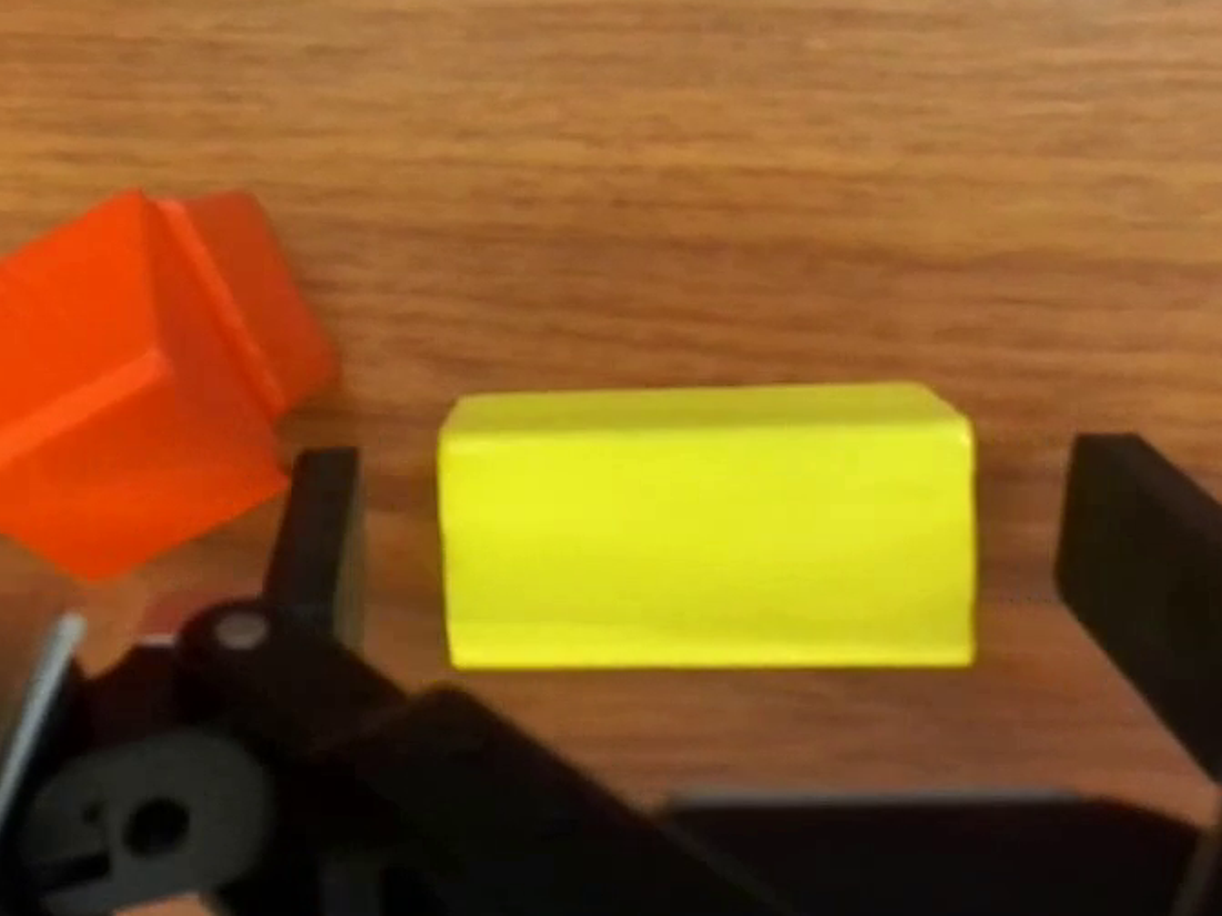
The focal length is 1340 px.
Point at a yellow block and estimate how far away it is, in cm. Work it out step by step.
Pixel: (685, 529)
Edge pixels: (441, 526), (973, 524)
Size in pixels = √((973 − 441)² + (526 − 524)²) = 532 px
True size ≈ 6.1 cm
Distance = focal length × true size / size in pixels = 1340 × 6.1 / 532 = 15.4 cm
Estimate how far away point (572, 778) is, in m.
0.089
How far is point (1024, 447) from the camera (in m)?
0.179
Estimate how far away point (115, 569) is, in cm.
16.2
